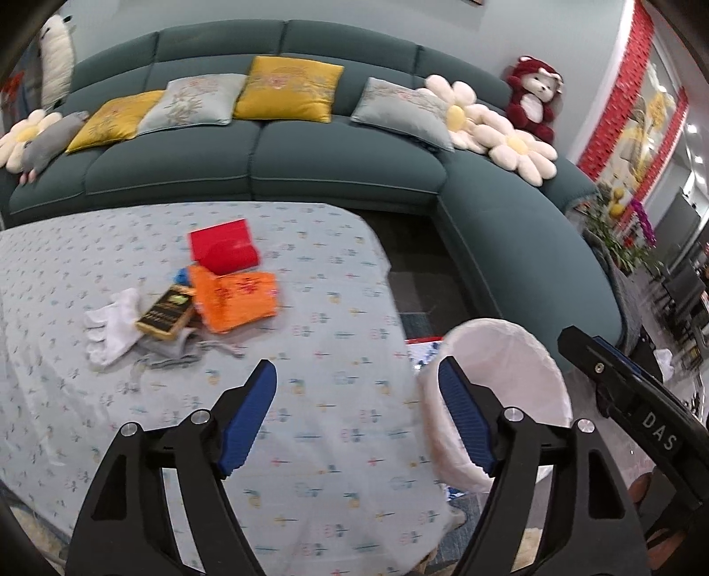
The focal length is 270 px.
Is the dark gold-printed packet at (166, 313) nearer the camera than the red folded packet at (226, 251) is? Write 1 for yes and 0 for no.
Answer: 1
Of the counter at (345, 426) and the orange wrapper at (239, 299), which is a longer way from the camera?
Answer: The orange wrapper is further.
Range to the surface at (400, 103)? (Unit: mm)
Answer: It's roughly 925mm from the lens.
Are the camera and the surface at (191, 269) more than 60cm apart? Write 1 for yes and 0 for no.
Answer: 0
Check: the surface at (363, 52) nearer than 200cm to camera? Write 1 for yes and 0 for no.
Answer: 1
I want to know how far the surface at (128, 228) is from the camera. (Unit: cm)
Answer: Approximately 36.4cm.
